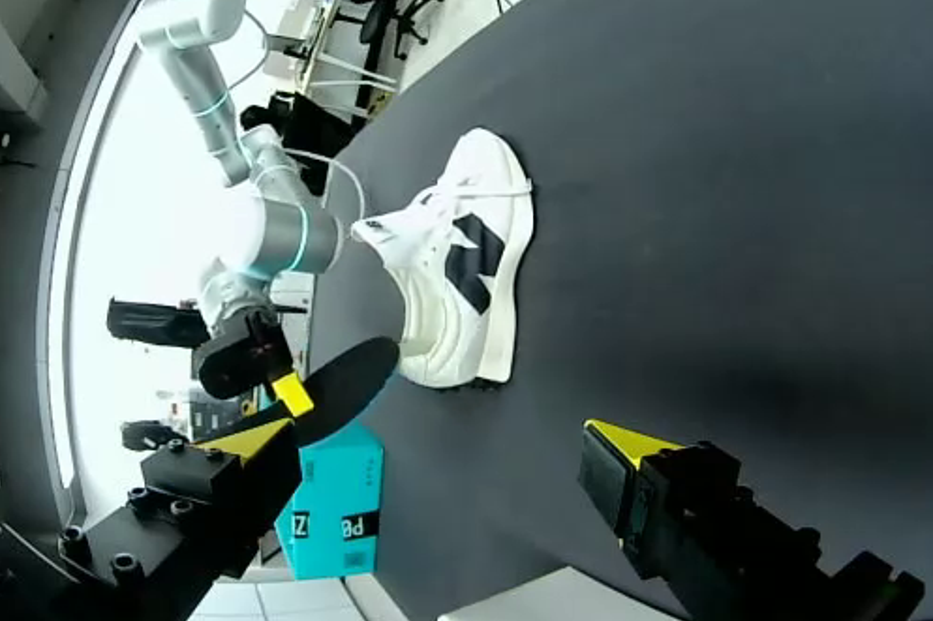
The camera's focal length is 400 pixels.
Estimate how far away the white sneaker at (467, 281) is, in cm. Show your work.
Actual span: about 21.6 cm
Edge pixels: (434, 187), (502, 382)
Span in the image = sqrt((502 - 434)^2 + (382 - 187)^2) = 207 px
Depth = focal length * actual span / span in the image = 400 * 21.6 / 207 = 41.7 cm
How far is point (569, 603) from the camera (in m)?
0.22
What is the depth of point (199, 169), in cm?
285.2
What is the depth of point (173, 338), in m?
2.02
